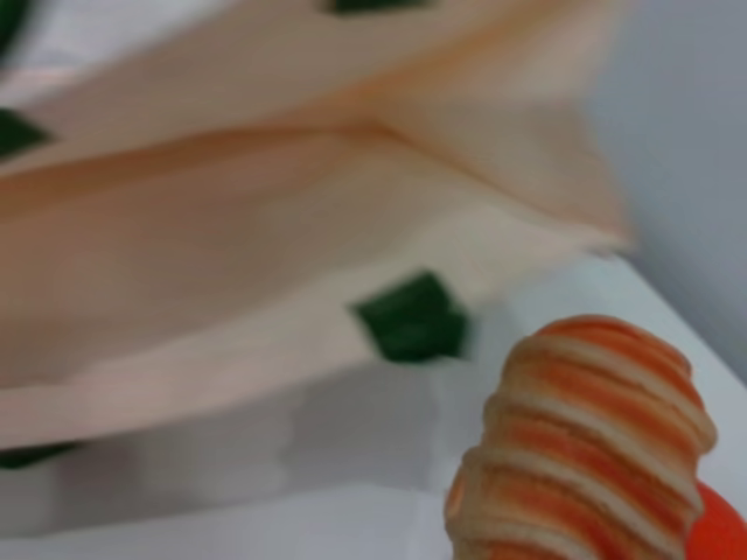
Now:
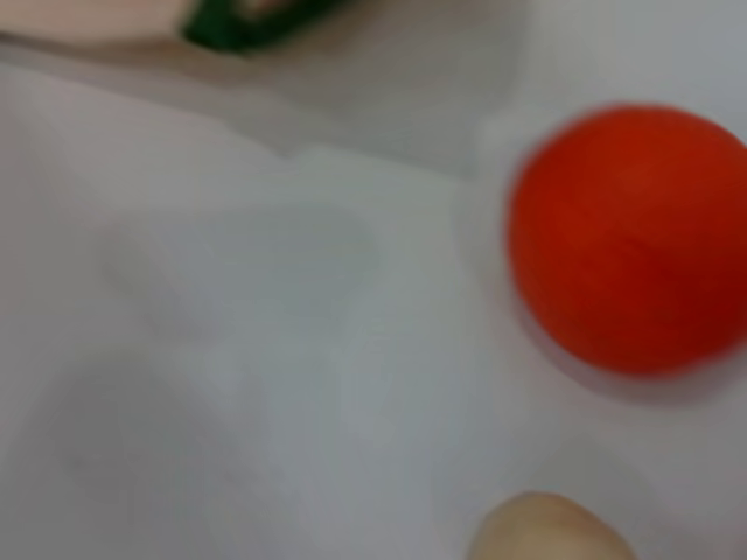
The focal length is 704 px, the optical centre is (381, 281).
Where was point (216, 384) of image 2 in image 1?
out of view
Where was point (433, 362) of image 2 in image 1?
out of view
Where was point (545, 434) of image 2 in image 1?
out of view
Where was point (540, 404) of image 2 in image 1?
out of view
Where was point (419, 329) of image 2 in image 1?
out of view
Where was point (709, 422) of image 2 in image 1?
out of view
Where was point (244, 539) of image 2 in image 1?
out of view
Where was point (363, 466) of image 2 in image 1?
out of view
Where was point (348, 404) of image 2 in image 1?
out of view
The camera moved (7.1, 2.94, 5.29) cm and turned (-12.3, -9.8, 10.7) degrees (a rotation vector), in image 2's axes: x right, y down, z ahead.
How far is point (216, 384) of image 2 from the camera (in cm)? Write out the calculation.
In image 1: out of view, so can't triangulate
Depth ≈ 25.8 cm
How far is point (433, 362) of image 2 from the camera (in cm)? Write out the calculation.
In image 1: out of view, so can't triangulate
Depth ≈ 25.8 cm
